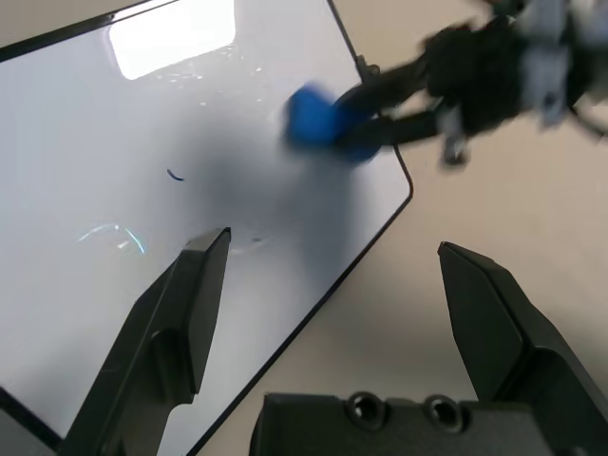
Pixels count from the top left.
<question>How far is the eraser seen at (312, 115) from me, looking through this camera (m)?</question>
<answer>~0.275 meters</answer>
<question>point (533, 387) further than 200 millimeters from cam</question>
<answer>Nope</answer>
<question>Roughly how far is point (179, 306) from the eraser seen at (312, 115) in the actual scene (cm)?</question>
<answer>~21.9 centimeters</answer>
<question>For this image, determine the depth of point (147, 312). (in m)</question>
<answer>~0.081 meters</answer>
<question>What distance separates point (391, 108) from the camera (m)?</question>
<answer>~0.274 meters</answer>
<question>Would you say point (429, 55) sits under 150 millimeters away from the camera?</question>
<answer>Nope</answer>
